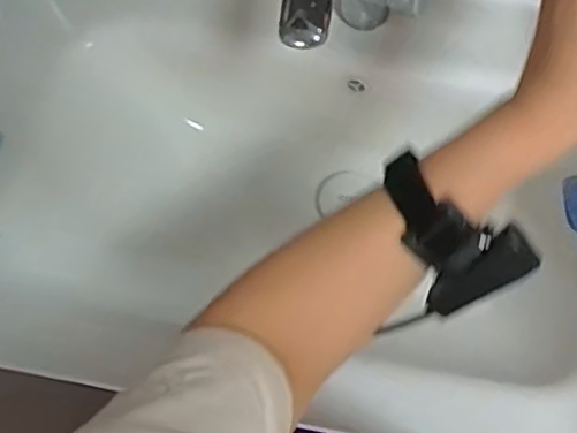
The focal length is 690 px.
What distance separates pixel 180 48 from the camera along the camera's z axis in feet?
2.696

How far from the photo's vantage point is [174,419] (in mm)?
308

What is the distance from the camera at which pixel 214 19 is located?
2.679 feet

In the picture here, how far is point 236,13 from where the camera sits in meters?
0.803

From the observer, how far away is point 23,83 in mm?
808

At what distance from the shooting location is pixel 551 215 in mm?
701

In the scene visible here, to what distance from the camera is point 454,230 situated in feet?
1.191

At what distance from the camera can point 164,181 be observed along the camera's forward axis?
0.892 metres

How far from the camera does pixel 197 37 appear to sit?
0.820 meters
